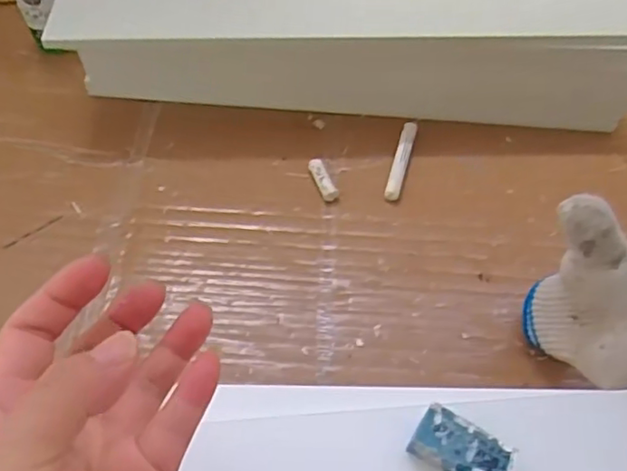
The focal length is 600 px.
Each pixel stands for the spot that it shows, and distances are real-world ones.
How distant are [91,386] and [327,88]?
0.457m

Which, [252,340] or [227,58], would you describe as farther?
[227,58]

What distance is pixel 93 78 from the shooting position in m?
0.582

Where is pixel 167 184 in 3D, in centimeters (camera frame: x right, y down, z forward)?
(-13.2, -4.6, 53.9)

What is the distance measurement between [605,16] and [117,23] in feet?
1.421

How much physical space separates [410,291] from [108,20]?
34.2 centimetres

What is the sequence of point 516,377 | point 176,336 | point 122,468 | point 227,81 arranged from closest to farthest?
point 122,468
point 176,336
point 516,377
point 227,81

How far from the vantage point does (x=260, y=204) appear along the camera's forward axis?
53.0 centimetres

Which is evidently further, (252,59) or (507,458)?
(252,59)

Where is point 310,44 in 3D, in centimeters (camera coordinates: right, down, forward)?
(-0.3, -18.0, 56.4)

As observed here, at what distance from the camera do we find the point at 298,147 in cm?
56.7

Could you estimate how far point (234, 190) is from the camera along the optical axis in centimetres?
53.8

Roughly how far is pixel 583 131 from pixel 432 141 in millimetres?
156

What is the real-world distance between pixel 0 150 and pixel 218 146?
0.200 m

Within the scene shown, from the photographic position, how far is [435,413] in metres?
0.318

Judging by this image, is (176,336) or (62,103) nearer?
(176,336)

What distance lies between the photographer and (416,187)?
0.534 metres

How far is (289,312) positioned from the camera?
0.466 m

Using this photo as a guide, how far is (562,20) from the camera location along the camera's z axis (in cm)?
54.9

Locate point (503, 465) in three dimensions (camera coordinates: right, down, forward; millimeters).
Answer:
(96, 116, 304)

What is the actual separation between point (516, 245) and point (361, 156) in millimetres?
162

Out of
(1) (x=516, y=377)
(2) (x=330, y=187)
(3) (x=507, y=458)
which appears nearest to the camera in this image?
(3) (x=507, y=458)

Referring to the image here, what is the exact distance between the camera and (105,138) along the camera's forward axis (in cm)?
56.9
